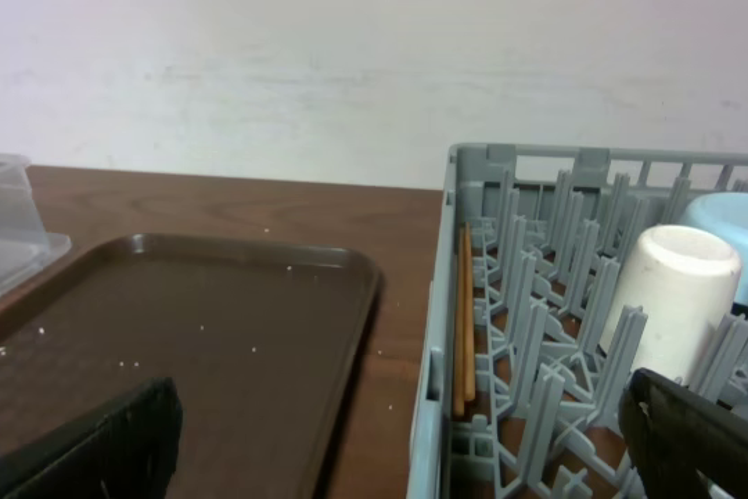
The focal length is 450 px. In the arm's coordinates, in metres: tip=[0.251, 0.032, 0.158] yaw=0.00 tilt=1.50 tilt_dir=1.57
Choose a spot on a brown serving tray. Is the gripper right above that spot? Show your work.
Brown serving tray: at (205, 319)
Where the gripper would land: below the image
Gap right in the image ~ -0.163 m
Gap up in the image ~ 0.234 m
Image right, in the arm's axes = (cos(yaw), sin(yaw)) = (cos(0.00), sin(0.00)) = (1.000, 0.000)
Image up, in the arm's axes = (-sin(yaw), cos(yaw)) = (0.000, 1.000)
Move = gap right * image right + gap up * image up = -0.163 * (1.000, 0.000) + 0.234 * (0.000, 1.000) = (-0.163, 0.234) m
Target = tip + move = (0.251, 0.032) + (-0.163, 0.234) = (0.088, 0.266) m
Length of the move = sqrt((-0.163)**2 + 0.234**2) = 0.285 m
Lined up (within 0.02 m)? 0.285 >= 0.02, so no
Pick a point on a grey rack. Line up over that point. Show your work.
Grey rack: at (439, 374)
Where the gripper would land: below the image
Gap right in the image ~ 0.018 m
Gap up in the image ~ 0.085 m
Image right, in the arm's axes = (cos(yaw), sin(yaw)) = (cos(0.00), sin(0.00)) = (1.000, 0.000)
Image up, in the arm's axes = (-sin(yaw), cos(yaw)) = (0.000, 1.000)
Move = gap right * image right + gap up * image up = 0.018 * (1.000, 0.000) + 0.085 * (0.000, 1.000) = (0.018, 0.085) m
Target = tip + move = (0.251, 0.032) + (0.018, 0.085) = (0.269, 0.117) m
Length of the move = sqrt(0.018**2 + 0.085**2) = 0.087 m
Lined up before the move (within 0.02 m)? 0.087 >= 0.02, so no
